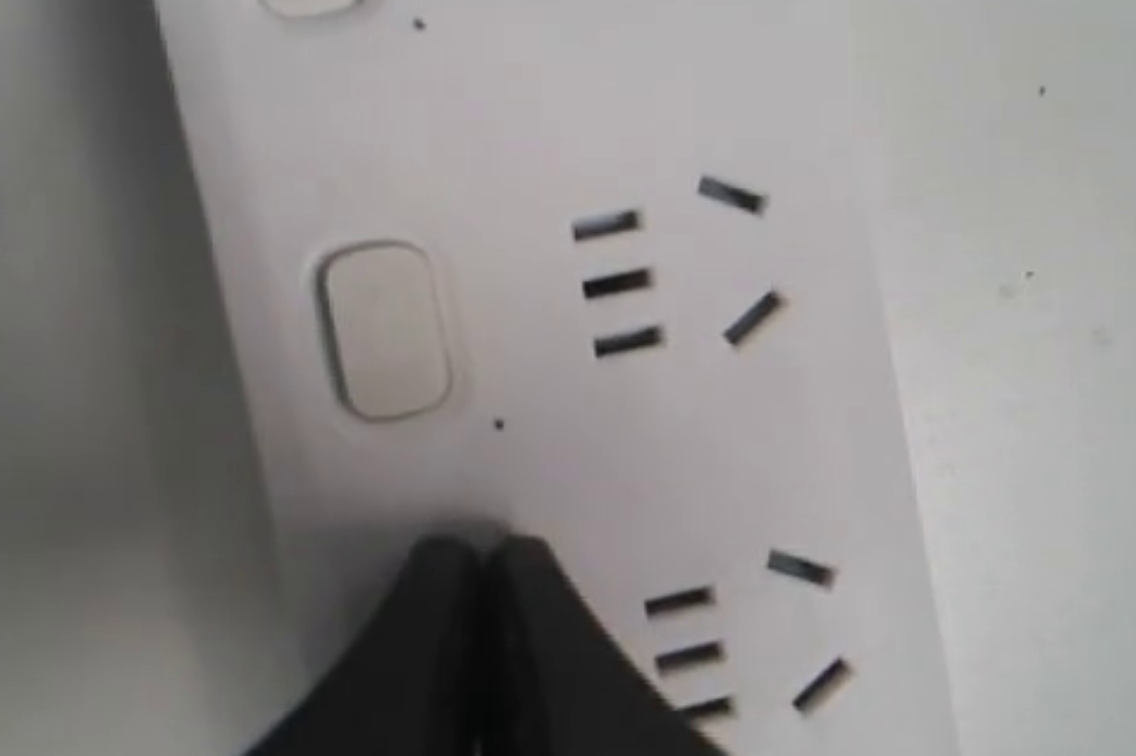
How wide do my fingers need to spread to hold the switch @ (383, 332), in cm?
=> 1.2 cm.
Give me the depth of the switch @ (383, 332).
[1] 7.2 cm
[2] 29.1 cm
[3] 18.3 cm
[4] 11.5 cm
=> [4] 11.5 cm
